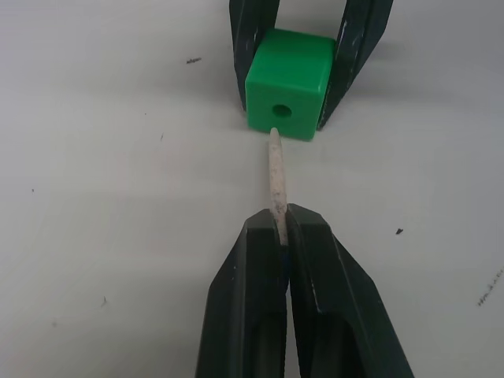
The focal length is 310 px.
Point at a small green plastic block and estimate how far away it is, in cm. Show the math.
Location: (287, 78)
Edge pixels: (277, 127), (297, 33)
Apparent size = sqrt((297 - 277)^2 + (127 - 33)^2) = 96 px
Real size: about 3.6 cm
Distance = focal length * real size / apparent size = 310 * 3.6 / 96 = 11.6 cm
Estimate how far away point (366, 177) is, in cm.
11.7
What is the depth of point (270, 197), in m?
0.112
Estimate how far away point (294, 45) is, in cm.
11.4
